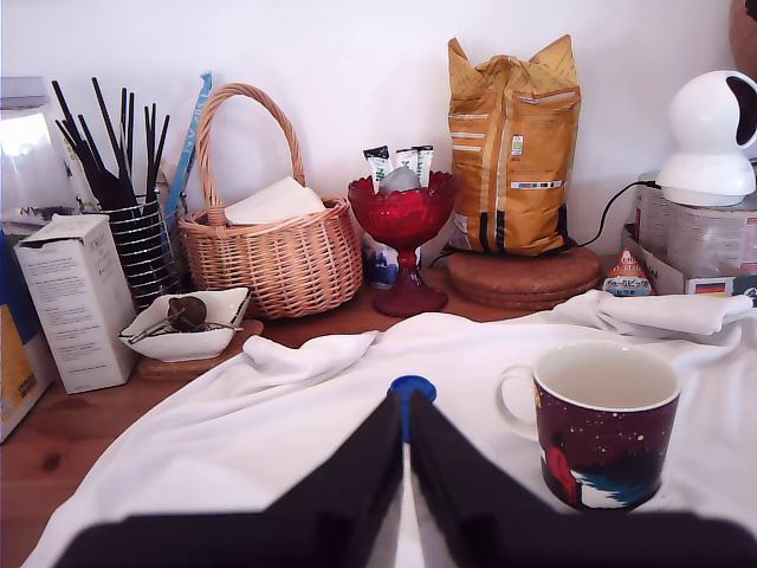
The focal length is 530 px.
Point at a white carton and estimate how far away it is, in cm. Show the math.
Pixel: (72, 303)
Endpoints: (38, 315), (128, 289)
Span in the image = sqrt((128 - 38)**2 + (315 - 289)**2) = 94 px
Actual span ~ 9.1 cm
Depth = focal length * actual span / span in the image = 530 * 9.1 / 94 = 51.3 cm
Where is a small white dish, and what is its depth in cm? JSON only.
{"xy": [188, 323], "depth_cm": 55.4}
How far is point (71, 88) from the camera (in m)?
0.711
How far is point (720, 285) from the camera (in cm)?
53.1
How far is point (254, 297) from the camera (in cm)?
62.8
